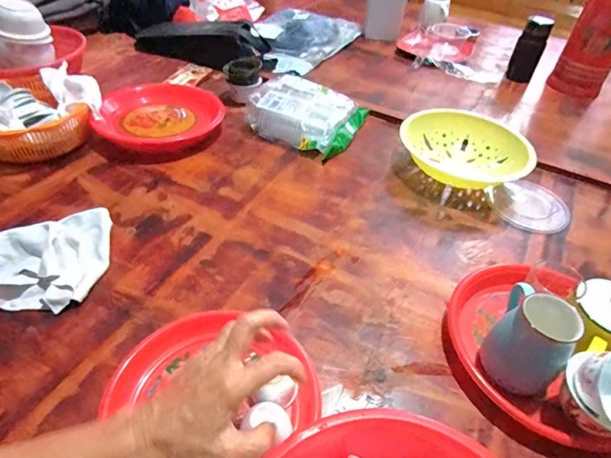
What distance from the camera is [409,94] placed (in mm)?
1041

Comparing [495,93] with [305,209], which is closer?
[305,209]

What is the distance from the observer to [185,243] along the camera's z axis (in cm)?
64.4

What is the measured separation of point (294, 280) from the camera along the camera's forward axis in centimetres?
60.5

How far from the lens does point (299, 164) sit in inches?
31.87

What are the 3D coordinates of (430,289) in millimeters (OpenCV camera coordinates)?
(184, 88, 605)

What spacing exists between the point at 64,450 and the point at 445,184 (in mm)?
713

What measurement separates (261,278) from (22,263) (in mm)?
336

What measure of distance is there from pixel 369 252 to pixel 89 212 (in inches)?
17.75

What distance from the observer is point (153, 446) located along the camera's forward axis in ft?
0.957

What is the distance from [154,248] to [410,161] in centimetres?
52.1

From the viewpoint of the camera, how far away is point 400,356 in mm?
526

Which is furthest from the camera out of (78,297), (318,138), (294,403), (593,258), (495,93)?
(495,93)

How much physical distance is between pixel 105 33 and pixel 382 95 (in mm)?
862

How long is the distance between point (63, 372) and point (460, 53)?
49.48 inches

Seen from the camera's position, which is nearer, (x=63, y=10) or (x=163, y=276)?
(x=163, y=276)

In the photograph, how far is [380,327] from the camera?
556 mm

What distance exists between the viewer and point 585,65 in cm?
104.8

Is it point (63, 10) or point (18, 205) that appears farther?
point (63, 10)

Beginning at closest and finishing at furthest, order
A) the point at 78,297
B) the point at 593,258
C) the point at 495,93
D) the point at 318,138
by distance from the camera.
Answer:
1. the point at 78,297
2. the point at 593,258
3. the point at 318,138
4. the point at 495,93

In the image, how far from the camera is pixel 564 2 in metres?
2.175

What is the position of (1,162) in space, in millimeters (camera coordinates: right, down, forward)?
(-555, -122, 752)

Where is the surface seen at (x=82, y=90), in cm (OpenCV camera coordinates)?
(-42.8, -26.7, 79.2)
